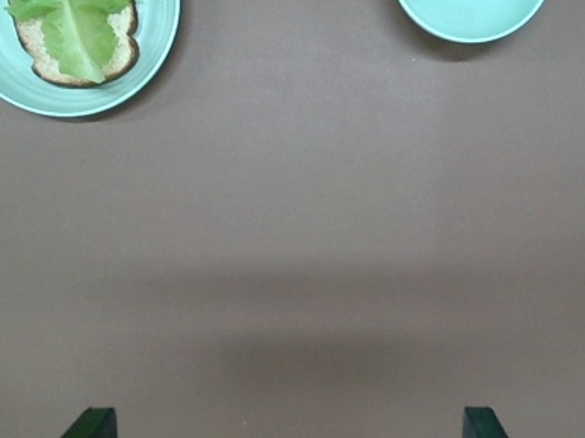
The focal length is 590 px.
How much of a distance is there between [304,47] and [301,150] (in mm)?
91

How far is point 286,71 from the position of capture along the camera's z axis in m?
0.519

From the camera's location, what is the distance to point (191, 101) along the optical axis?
52.7 centimetres

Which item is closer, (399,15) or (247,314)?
(399,15)

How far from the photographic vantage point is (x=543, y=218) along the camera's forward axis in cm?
51.9

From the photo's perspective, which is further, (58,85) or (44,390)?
(44,390)

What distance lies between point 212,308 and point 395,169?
20.9 cm

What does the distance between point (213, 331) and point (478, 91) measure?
1.062ft

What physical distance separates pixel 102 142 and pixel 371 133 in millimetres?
242

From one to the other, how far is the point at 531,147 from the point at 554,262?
10.7cm

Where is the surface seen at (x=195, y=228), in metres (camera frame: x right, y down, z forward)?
(-0.087, 0.009, 0.537)

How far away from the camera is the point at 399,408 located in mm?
543

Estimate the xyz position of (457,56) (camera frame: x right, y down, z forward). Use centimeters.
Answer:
(14.7, -14.5, 51.0)

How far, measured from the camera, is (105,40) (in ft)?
1.633

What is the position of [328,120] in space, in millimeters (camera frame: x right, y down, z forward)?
(33, -89, 521)

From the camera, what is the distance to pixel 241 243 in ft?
1.758

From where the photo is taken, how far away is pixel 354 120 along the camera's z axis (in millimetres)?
520

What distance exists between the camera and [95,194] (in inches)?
21.24

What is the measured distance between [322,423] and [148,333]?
0.594ft

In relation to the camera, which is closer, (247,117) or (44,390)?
(247,117)

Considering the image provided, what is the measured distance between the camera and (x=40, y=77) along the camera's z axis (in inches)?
20.48
